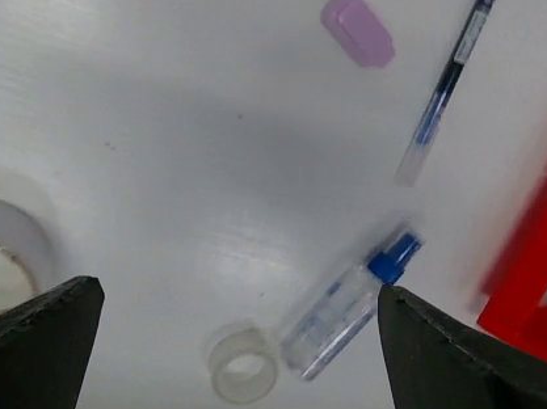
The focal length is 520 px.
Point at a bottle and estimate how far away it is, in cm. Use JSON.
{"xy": [343, 308], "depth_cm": 36.4}
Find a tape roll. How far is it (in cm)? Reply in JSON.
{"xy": [32, 243], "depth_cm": 29.0}
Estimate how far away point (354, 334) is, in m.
0.365
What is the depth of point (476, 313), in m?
0.419
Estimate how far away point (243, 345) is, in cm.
36.3
